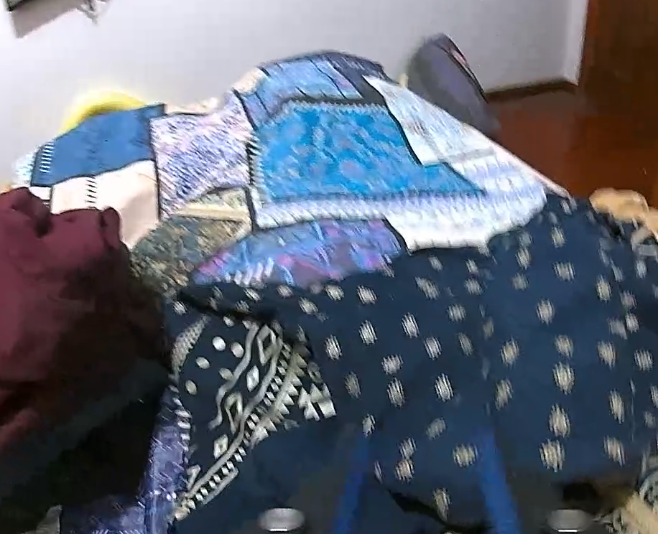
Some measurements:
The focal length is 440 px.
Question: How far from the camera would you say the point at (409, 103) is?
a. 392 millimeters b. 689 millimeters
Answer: b

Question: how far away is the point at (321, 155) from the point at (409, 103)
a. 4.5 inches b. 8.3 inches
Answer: b

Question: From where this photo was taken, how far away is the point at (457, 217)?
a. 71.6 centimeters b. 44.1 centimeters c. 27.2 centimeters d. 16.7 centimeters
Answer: b

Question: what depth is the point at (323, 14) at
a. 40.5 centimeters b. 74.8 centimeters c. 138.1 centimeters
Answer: c

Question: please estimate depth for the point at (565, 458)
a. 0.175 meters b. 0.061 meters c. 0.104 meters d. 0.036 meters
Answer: a

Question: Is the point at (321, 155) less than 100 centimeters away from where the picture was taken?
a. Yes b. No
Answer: a

